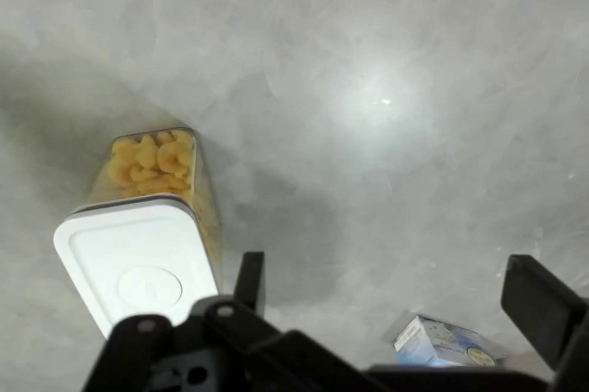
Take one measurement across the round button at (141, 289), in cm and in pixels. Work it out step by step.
Actual size ≈ 5.1 cm
Edges: (117, 289), (181, 289)
Size in the image = 181 - 117 = 64 px
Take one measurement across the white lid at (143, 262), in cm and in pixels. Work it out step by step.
Actual size ≈ 10.7 cm
Edges: (75, 285), (202, 243)
Size in the image = √((202 - 75)² + (285 - 243)²) = 134 px
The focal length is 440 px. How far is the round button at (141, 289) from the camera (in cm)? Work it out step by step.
Distance = focal length × actual size / size in the image = 440 × 5.1 / 64 = 35.1 cm
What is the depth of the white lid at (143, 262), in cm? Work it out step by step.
Distance = focal length × actual size / size in the image = 440 × 10.7 / 134 = 35.1 cm
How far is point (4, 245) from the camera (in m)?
0.511
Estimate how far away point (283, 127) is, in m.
0.468
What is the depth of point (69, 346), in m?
0.623
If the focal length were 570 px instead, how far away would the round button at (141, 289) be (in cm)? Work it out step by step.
Distance = focal length × actual size / size in the image = 570 × 5.1 / 64 = 45.4 cm
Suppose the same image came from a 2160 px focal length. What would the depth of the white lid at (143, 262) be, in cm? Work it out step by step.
Distance = focal length × actual size / size in the image = 2160 × 10.7 / 134 = 172.5 cm
